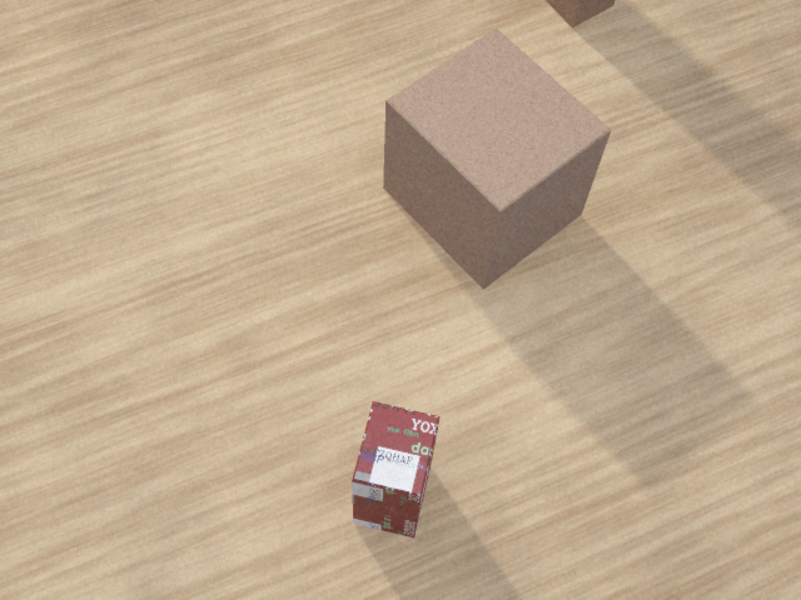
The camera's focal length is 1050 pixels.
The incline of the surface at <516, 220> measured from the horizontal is 90 deg.
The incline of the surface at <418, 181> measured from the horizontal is 90 deg.
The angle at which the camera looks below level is 63 deg.
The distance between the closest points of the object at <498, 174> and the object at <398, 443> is 9.3 cm.
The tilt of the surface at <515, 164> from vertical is 90 deg.
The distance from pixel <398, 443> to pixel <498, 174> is 12.7 cm.
